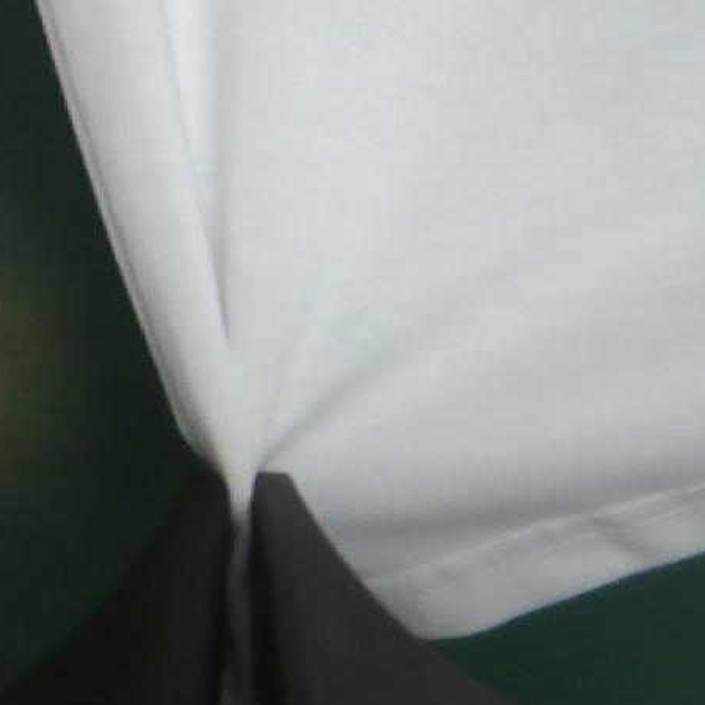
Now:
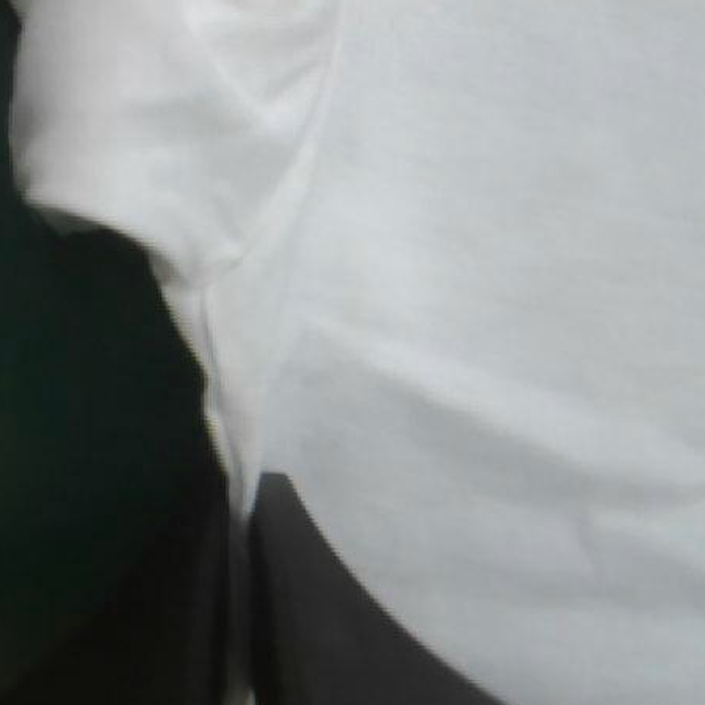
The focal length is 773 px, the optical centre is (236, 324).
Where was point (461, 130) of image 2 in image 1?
out of view
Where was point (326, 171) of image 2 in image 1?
out of view
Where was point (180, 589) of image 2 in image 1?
on the gripper
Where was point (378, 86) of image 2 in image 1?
out of view
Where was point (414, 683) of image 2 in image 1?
on the gripper
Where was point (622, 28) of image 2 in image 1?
out of view
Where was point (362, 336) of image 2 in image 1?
out of view
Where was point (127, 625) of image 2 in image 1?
on the gripper
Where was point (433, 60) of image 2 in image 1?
out of view
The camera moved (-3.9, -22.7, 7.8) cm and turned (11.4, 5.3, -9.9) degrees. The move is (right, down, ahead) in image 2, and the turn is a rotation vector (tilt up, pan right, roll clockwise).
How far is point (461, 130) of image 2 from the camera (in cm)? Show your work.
Same point in image 1: out of view, so can't triangulate
Depth by eye ≈ 13.9 cm
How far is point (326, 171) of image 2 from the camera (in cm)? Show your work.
Same point in image 1: out of view, so can't triangulate
Depth by eye ≈ 13.5 cm
